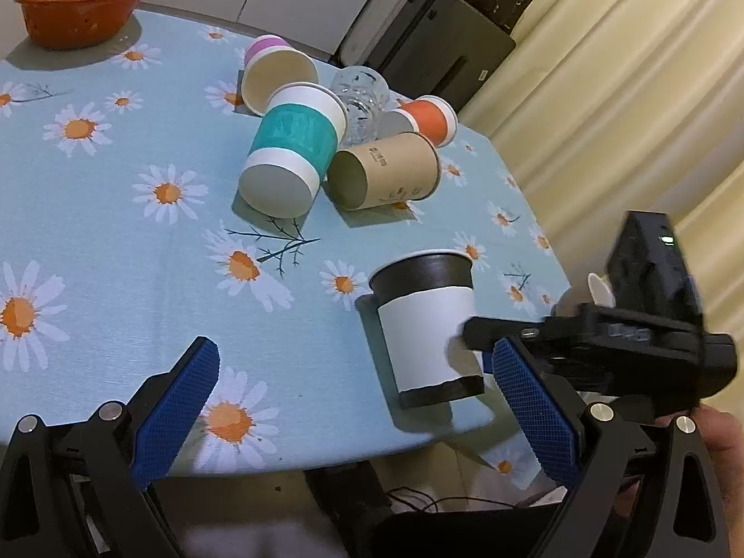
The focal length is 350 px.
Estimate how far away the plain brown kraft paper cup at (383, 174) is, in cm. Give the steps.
Actual span ≈ 5.5 cm
Edge pixels: (378, 140), (388, 203)
Span in the image = √((388 - 378)² + (203 - 140)²) = 64 px
Distance = focal length × actual span / span in the image = 350 × 5.5 / 64 = 30.1 cm
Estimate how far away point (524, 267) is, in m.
0.421
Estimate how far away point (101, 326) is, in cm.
14.3
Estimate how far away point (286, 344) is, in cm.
20.0
